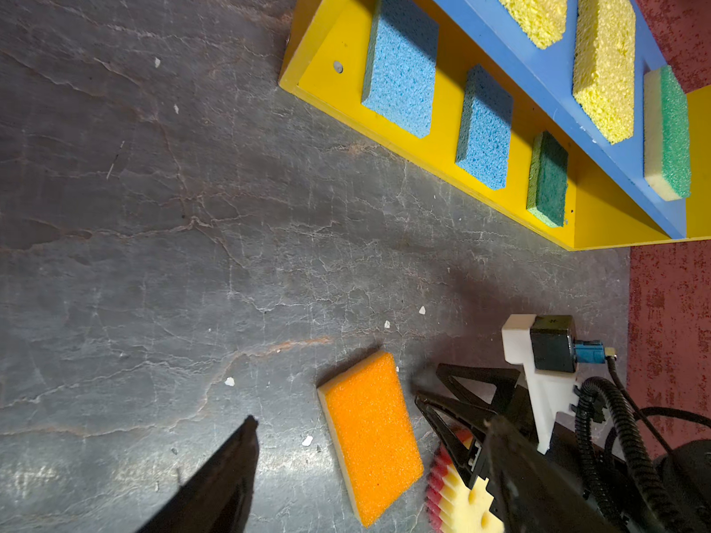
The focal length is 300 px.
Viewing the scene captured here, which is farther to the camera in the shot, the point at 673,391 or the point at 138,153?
the point at 673,391

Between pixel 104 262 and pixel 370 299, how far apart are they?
0.638 ft

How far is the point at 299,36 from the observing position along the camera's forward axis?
210 millimetres

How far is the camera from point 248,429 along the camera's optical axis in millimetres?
92

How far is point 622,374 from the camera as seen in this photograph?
585mm

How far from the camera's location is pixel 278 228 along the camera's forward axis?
9.67 inches

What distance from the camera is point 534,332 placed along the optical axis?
0.208 meters

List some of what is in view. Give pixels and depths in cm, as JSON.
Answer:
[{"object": "dark green sponge", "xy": [548, 180], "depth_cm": 40.8}, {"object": "green-topped sponge", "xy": [668, 133], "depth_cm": 28.1}, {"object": "orange rectangular sponge", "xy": [370, 439], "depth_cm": 25.7}, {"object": "grey marbled floor", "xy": [135, 208], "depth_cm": 20.1}]

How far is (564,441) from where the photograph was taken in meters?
0.225

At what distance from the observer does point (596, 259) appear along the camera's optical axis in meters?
0.548

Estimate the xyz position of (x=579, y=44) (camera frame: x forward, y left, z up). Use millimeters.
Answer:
(218, -173, 160)

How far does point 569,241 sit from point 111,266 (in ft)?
1.887

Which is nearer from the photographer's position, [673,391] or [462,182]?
[462,182]

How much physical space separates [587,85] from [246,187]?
0.261 m

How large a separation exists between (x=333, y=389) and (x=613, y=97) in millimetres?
307

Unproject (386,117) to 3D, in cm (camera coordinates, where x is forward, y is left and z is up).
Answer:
(28.8, -3.1, 13.4)

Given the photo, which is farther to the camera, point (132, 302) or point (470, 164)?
point (470, 164)

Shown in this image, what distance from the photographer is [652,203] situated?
0.997 feet
